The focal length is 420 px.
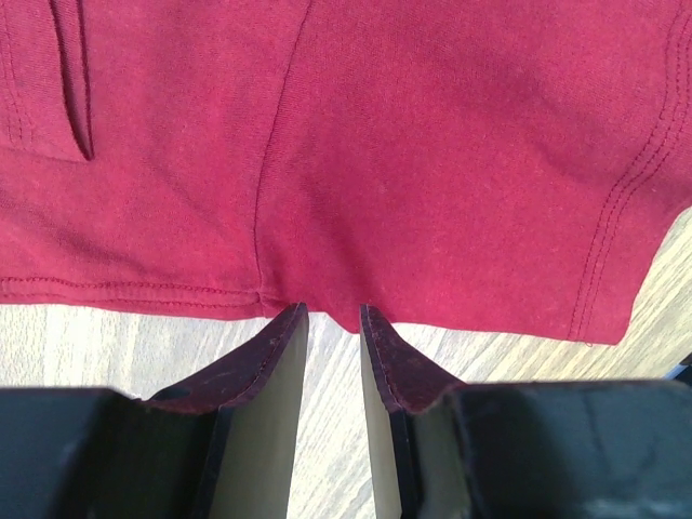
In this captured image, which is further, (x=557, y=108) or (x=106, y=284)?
(x=106, y=284)

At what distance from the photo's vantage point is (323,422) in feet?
0.783

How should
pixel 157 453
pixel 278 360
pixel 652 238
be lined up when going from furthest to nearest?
1. pixel 652 238
2. pixel 278 360
3. pixel 157 453

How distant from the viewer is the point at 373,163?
0.165 m

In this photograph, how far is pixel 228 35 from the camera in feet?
0.472

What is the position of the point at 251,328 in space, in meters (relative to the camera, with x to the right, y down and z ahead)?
(-0.048, 0.031, 0.207)

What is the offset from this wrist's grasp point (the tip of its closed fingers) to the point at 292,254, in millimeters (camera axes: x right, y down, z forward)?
(-19, -21, 33)

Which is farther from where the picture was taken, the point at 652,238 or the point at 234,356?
the point at 652,238

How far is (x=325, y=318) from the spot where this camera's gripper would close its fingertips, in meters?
0.054

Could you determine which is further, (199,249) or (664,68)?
(199,249)

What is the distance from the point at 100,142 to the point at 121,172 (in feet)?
0.043

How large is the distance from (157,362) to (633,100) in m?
0.239

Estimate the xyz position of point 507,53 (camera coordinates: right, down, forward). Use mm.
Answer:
(55, -73, 144)

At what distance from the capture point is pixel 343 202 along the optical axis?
0.570ft

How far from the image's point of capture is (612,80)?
0.147 m

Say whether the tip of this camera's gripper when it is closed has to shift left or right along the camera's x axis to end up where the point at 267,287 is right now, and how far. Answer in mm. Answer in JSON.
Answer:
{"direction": "left", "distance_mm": 30}

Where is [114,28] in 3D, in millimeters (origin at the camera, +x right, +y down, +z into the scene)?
(-81, -81, 144)

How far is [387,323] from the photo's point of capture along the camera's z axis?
0.122 metres

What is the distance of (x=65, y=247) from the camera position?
181mm

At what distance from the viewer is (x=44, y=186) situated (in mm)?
172

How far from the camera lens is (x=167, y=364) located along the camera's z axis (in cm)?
21.9

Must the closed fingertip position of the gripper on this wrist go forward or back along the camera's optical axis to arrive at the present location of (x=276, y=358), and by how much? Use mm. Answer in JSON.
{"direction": "back", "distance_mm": 54}

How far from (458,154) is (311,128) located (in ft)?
0.187

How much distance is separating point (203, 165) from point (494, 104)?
0.370 feet

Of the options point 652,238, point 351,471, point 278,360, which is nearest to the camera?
point 278,360

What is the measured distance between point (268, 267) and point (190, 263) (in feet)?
0.118

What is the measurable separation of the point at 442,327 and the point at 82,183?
168 millimetres
